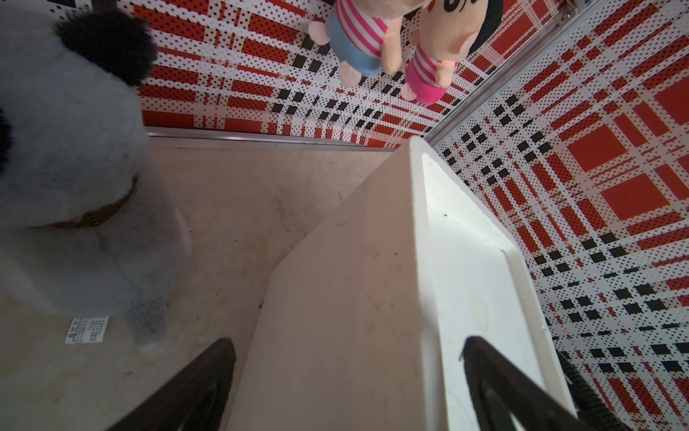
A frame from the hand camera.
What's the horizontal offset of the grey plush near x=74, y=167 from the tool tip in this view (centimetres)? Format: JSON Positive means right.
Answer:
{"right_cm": -15.7}
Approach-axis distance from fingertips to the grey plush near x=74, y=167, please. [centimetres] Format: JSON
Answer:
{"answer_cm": 7.2}
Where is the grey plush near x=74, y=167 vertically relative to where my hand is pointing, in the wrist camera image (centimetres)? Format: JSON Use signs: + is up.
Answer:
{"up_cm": 4.8}
